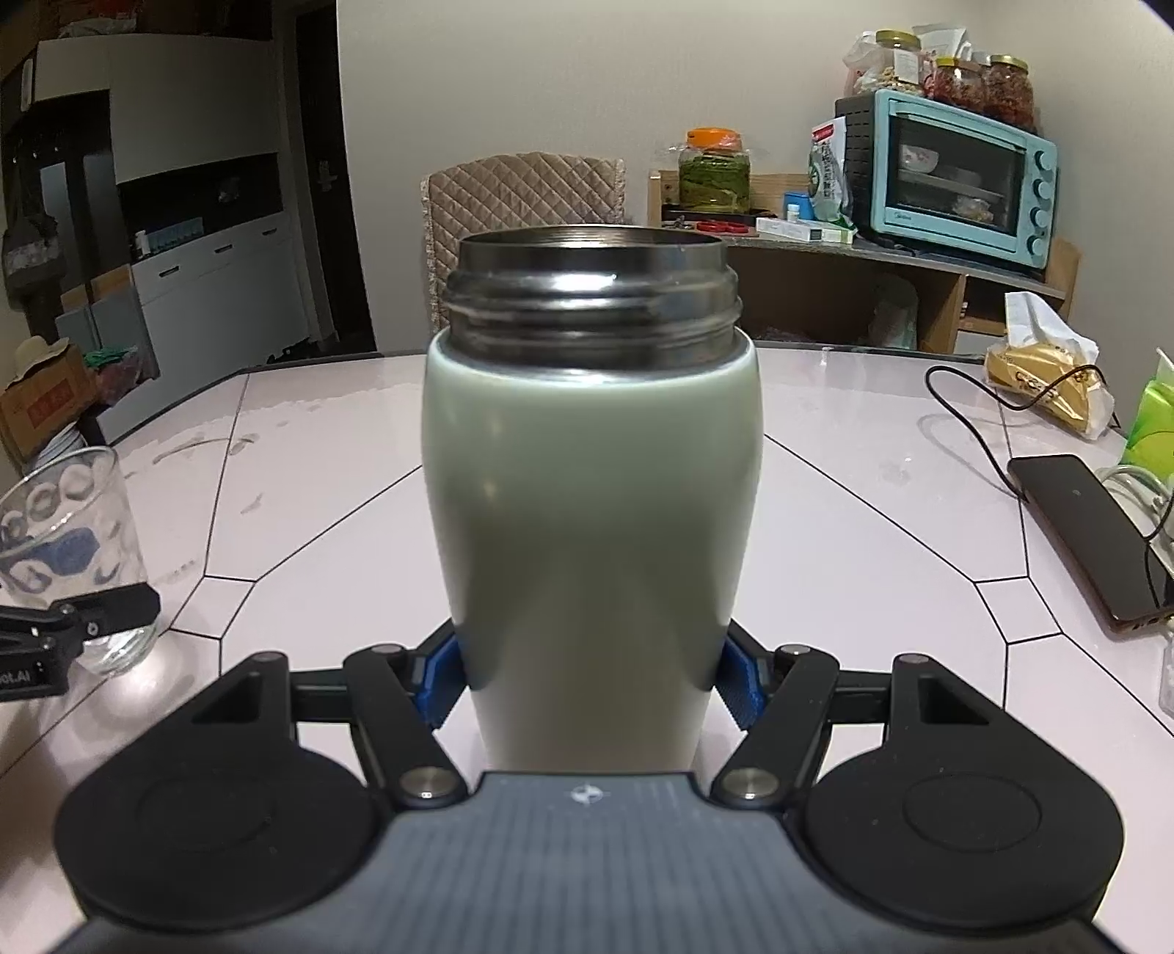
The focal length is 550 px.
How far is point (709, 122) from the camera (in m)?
0.969
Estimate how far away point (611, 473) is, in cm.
7.0
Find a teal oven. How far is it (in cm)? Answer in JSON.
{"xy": [939, 173], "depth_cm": 74.1}
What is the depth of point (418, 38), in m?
0.896
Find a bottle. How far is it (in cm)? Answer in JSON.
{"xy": [593, 395], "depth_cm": 6.6}
